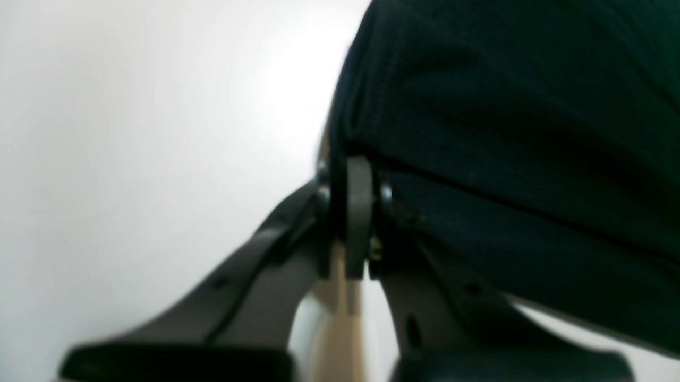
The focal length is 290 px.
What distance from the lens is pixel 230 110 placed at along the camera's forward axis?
0.467 feet

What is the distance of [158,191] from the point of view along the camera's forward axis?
13.0 cm

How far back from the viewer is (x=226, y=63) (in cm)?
14.4

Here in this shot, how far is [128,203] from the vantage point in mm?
128

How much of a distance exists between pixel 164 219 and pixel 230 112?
0.193 feet

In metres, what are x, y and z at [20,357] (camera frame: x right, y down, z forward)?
(-0.131, 0.066, 0.112)

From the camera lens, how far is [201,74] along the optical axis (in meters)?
0.14

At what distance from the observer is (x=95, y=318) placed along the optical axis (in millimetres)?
120

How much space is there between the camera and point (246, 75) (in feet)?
0.48

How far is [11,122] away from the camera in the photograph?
121mm

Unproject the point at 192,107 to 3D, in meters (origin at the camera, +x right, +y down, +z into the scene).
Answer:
(-0.074, -0.042, 0.138)

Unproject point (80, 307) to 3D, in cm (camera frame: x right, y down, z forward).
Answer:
(-11.2, 4.8, 11.9)

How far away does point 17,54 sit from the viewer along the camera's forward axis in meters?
0.12
